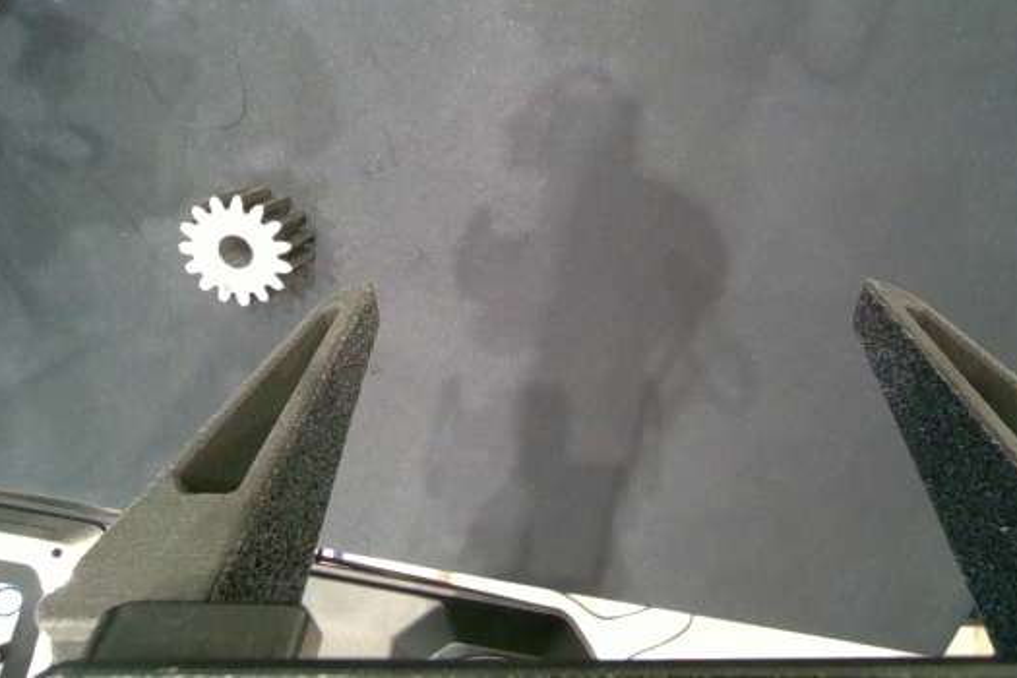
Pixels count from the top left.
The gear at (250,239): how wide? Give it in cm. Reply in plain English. A gripper closing on the gear at (250,239) needs an opening of about 5.5 cm.
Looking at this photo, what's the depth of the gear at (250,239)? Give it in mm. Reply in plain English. In this image, the depth of the gear at (250,239) is roughly 277 mm.
